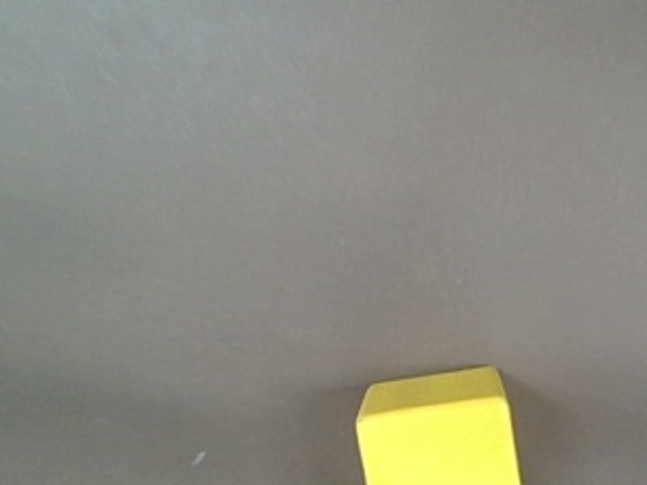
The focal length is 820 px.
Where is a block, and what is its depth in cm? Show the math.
Pixel: (435, 435)
Endpoints: (365, 474), (514, 451)
Apparent span = √((514 - 365)² + (474 - 451)²) = 151 px
Real span ≈ 4.9 cm
Depth = focal length · real span / apparent span = 820 · 4.9 / 151 = 26.6 cm
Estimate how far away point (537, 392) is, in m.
0.311
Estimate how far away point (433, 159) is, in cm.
29.9
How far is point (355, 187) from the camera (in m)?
0.300
